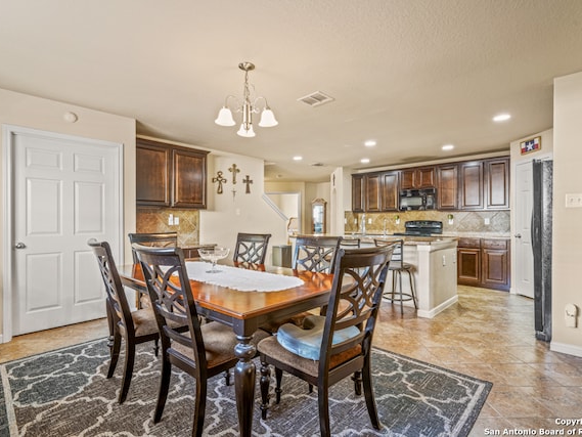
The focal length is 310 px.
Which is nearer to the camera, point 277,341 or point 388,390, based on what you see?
point 277,341

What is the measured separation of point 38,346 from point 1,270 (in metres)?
0.78

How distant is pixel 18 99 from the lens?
2.99 m

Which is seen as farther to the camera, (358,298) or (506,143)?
(506,143)

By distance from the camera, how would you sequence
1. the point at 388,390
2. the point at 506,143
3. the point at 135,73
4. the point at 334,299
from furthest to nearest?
the point at 506,143, the point at 135,73, the point at 388,390, the point at 334,299

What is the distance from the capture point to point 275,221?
620cm

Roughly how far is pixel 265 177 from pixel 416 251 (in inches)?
216

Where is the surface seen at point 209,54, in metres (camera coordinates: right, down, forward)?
(-0.58, -1.17, 2.26)

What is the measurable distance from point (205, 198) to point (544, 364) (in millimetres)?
4287

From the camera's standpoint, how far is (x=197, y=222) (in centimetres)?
516

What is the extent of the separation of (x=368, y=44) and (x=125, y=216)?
3.12m

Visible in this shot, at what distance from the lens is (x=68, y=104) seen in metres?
3.26

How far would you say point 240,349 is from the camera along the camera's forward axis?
4.64 ft

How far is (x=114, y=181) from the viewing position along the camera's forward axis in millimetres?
3652

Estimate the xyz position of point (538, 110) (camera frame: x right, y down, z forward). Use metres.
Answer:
(2.69, -1.18, 3.39)

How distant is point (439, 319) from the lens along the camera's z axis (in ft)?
11.6

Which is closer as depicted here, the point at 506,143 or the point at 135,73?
the point at 135,73

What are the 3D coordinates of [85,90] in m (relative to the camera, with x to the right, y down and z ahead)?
(-1.87, -1.16, 2.89)

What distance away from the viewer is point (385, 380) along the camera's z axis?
7.19 ft

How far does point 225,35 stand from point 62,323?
130 inches

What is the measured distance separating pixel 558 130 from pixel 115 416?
3.80 metres

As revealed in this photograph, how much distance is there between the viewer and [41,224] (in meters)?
3.20

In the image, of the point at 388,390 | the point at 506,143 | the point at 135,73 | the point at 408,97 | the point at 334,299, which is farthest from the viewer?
the point at 506,143
